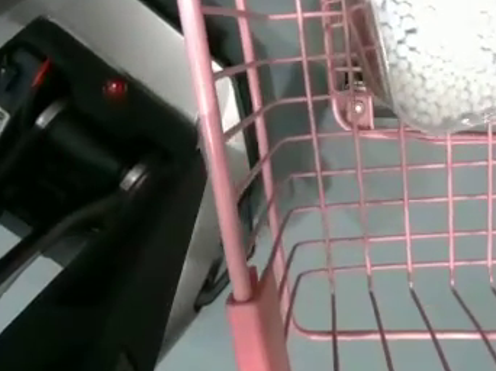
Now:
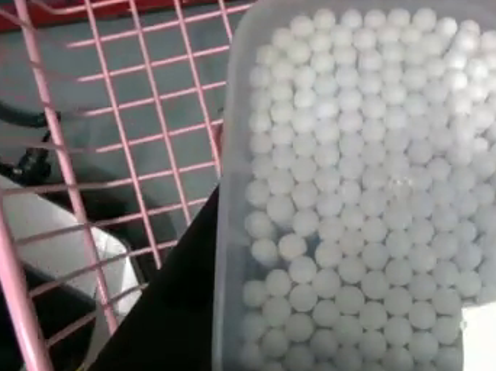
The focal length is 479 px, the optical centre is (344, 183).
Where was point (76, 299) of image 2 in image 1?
[178, 121]
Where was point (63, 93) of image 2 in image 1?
out of view
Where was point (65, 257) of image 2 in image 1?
[172, 78]
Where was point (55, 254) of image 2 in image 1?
[162, 73]
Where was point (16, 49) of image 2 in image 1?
out of view
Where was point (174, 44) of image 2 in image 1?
out of view
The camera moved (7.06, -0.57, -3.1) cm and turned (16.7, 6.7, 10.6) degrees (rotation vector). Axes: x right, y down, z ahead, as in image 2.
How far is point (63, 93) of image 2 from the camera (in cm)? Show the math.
In image 1: out of view, so can't triangulate
Depth ~ 93.4 cm
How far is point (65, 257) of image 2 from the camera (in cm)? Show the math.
In image 1: (172, 78)
Lens distortion: small
Corrected for the turn = (172, 78) rotated by (-16.7, -6.7, -10.6) degrees = (104, 257)
Parallax in x = 104 - 65 = 39 px
Pixels from centre = 104 - 344 = -240 px
Depth = (focal length * move right - pixels from centre * move ahead) / parallax = (479 * 7.06 - (-240) * (-3.1)) / 39 = (3381.74 - 744) / 39 = 2637.74 / 39 = 67.6 cm
